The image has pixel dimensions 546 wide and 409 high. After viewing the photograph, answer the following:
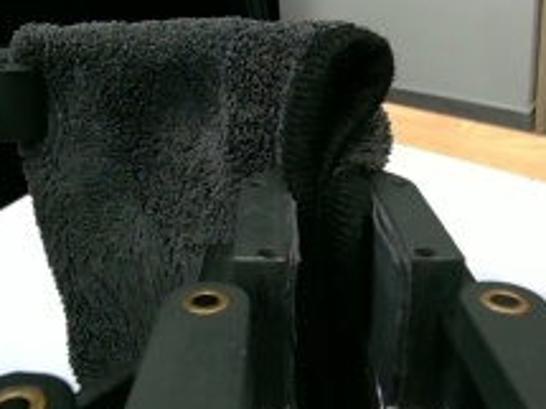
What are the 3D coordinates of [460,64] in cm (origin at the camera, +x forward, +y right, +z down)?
(151.6, 52.4, -39.0)

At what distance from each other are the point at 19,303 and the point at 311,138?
0.397 metres

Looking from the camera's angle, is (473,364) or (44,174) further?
(44,174)

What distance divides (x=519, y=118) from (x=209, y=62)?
1552 mm

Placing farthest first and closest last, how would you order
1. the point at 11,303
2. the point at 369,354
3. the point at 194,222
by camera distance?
the point at 11,303 → the point at 194,222 → the point at 369,354

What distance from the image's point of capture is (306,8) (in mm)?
1711

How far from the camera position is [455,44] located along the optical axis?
1.489 meters

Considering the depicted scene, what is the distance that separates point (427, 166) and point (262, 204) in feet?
1.335

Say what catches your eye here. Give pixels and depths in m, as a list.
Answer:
- towel (171, 151): 0.145 m

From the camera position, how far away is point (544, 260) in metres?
0.362

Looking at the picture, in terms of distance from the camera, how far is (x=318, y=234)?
0.097m

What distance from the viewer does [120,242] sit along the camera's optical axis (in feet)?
0.539

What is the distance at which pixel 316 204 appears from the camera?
9.7cm

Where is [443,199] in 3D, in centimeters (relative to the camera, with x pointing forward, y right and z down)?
(43.3, 13.4, -0.4)

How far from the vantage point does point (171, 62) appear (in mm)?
139

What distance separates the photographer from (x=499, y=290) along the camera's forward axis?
71 millimetres

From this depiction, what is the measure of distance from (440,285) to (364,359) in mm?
25

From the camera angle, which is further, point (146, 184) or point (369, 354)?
point (146, 184)
